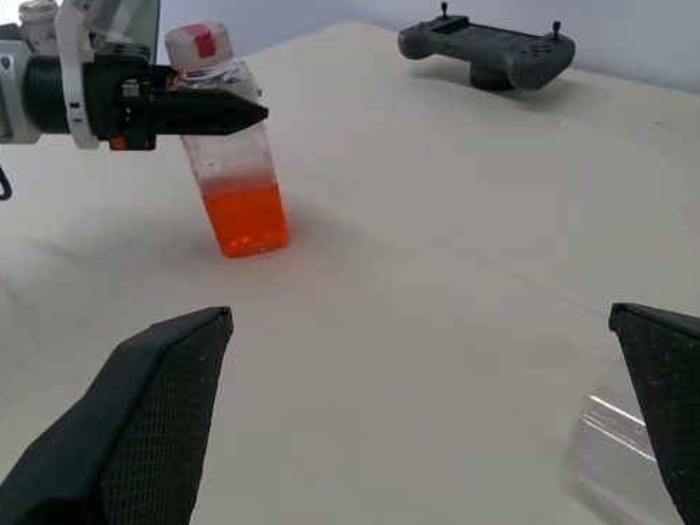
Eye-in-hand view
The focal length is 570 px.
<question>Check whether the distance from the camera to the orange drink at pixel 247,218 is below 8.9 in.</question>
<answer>No.</answer>
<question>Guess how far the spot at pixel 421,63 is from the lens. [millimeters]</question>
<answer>742 mm.</answer>
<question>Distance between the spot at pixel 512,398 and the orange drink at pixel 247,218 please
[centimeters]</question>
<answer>22.1 cm.</answer>
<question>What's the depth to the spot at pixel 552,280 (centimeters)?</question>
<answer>37.2 cm.</answer>
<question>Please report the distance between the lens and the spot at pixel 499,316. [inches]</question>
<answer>13.7 in.</answer>
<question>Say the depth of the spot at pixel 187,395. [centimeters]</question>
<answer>8.0 cm.</answer>
